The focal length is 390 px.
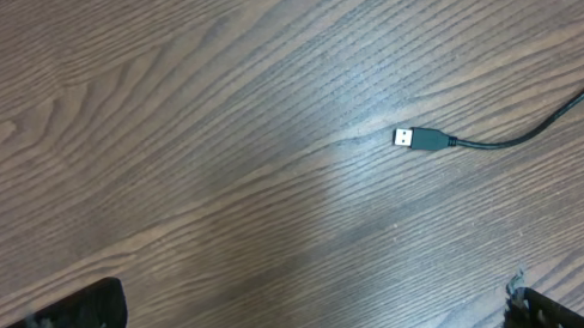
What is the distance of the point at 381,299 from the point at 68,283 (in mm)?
247

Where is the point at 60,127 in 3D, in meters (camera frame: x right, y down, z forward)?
(-0.180, -0.029, 0.318)

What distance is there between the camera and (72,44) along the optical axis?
31.6cm

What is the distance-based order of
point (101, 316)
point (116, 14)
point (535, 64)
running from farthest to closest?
point (116, 14) → point (535, 64) → point (101, 316)

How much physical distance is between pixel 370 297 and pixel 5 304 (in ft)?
0.948

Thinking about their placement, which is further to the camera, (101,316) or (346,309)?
(346,309)

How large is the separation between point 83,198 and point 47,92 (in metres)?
0.087

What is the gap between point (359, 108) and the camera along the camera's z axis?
29.8 centimetres

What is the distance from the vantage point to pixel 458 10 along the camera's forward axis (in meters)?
0.290

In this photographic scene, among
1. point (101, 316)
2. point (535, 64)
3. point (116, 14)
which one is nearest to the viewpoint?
point (101, 316)

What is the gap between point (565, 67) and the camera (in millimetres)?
284

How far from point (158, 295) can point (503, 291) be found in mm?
271

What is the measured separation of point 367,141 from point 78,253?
0.244 m

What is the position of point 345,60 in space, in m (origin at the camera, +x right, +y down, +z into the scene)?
(0.042, -0.080, 0.298)

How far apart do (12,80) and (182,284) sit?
20.8 cm

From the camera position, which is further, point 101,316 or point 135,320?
point 135,320

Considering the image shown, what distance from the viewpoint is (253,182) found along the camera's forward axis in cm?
30.6

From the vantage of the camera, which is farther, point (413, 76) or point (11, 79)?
point (11, 79)

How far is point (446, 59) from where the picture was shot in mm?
291

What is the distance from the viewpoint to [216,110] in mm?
307

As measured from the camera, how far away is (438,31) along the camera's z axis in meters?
0.292

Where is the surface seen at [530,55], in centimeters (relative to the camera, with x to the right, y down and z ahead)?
(18.5, -8.4, 28.6)

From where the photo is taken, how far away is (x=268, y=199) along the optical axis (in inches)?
12.00
